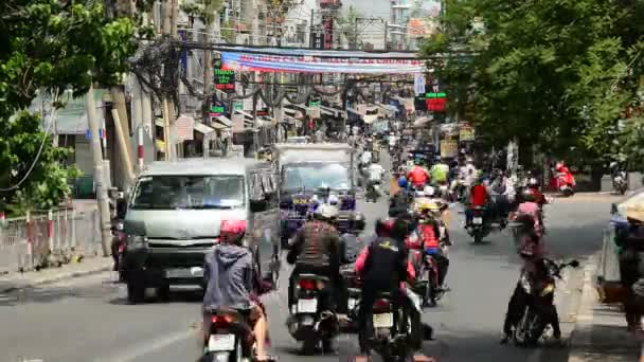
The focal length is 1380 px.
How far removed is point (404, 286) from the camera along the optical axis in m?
12.6

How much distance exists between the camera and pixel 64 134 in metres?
49.9

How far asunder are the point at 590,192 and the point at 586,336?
40.8m

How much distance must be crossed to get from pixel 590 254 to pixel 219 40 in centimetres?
4458

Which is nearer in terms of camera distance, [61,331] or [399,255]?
[399,255]

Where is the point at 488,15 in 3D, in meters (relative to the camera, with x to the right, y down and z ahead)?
(3.73, -3.71, 30.81)

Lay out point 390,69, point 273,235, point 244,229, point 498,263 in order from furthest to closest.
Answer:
point 390,69
point 498,263
point 273,235
point 244,229

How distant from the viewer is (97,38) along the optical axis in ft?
65.3

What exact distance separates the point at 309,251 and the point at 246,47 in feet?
106

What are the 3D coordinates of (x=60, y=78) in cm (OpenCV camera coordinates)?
(-380, -149, 2008)

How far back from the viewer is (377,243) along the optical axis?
1255cm

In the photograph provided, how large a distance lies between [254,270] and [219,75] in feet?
186

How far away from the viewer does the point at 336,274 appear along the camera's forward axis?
1452cm

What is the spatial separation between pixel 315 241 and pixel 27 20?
7.30 meters

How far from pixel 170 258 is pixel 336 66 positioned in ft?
112

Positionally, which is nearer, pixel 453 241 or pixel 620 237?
pixel 620 237

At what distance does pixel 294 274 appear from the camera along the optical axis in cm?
1467

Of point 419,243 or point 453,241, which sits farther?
point 453,241

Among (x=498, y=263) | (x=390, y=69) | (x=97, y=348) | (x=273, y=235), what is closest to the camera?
(x=97, y=348)

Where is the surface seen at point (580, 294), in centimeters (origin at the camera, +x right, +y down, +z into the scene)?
(429, 189, 2284)

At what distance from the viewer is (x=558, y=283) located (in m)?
25.1

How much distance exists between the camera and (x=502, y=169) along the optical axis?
2227 inches

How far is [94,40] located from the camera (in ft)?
65.3
